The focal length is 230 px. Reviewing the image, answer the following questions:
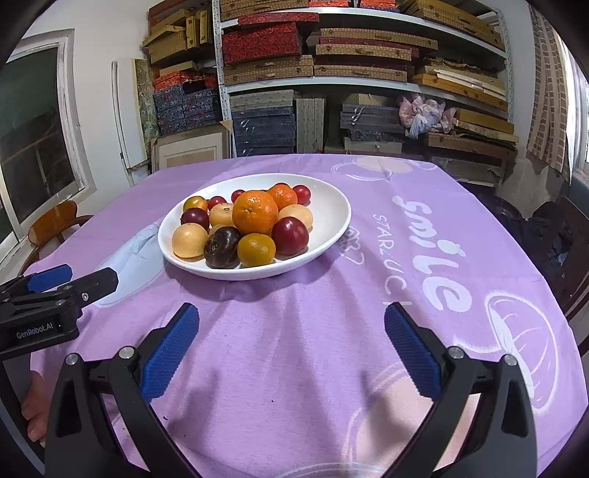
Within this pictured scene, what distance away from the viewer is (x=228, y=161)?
0.656 metres

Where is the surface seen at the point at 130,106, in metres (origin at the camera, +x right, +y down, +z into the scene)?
(-1.102, -0.940, 1.052)

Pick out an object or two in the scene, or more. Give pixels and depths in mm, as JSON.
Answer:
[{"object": "plate", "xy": [333, 206], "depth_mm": 309}, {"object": "orange", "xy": [255, 212], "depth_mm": 220}]

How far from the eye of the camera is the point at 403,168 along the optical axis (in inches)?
20.54

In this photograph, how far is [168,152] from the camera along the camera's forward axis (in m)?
1.306

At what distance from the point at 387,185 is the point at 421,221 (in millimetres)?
129

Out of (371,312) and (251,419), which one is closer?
(251,419)

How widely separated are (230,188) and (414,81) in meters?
1.289

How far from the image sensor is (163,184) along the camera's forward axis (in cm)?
54.7

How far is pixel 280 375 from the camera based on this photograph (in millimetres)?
151

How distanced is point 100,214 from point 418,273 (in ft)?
2.327

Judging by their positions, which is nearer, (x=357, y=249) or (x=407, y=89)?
(x=357, y=249)

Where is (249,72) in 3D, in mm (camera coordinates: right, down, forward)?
(-241, -987, 1028)

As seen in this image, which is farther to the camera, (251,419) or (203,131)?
(203,131)

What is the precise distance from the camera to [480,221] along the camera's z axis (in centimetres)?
30.3

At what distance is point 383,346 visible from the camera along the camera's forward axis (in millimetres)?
161

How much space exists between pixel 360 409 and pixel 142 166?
179.2cm

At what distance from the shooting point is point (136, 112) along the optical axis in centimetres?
111.7
